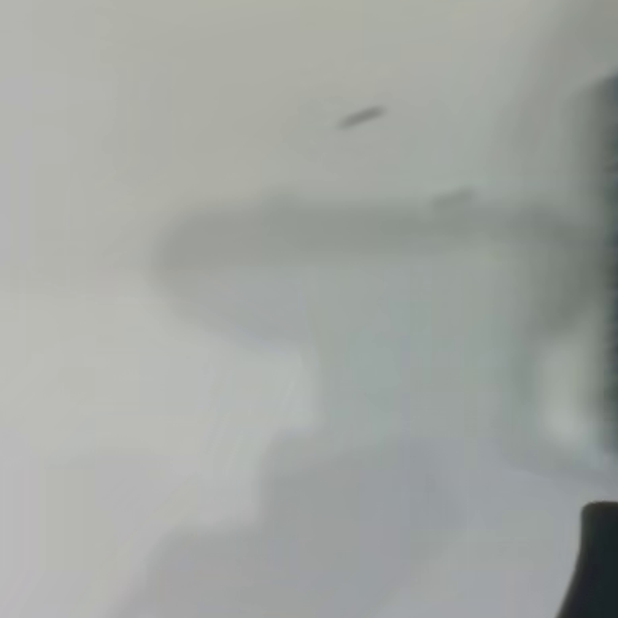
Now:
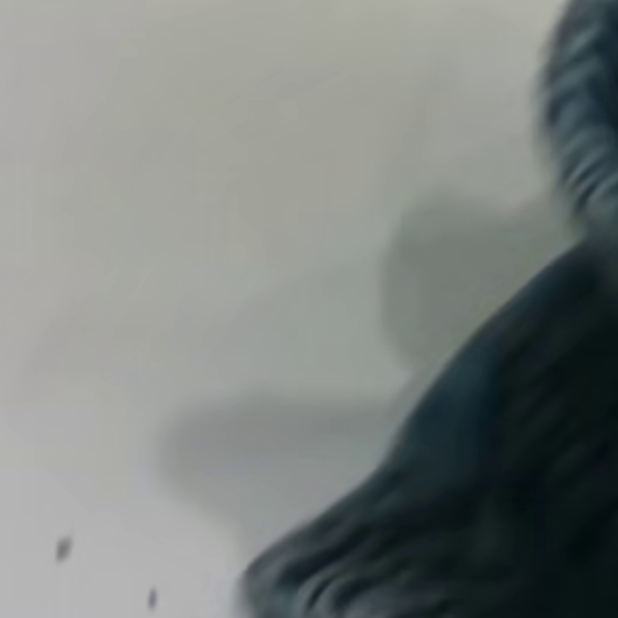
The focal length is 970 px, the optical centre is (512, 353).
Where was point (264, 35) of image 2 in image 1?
out of view
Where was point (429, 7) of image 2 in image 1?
out of view
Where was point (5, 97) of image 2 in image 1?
out of view
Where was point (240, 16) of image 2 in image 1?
out of view
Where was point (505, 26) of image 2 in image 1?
out of view
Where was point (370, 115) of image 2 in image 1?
out of view
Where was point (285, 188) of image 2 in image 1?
out of view
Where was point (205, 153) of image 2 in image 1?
out of view
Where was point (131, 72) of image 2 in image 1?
out of view
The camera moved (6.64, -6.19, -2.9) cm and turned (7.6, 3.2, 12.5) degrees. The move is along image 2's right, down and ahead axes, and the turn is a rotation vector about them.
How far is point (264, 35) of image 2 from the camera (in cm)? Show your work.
Match in image 1: out of view, so can't triangulate
Depth ~ 39.3 cm
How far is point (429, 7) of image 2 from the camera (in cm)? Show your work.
Match in image 1: out of view, so can't triangulate
Depth ~ 40.0 cm
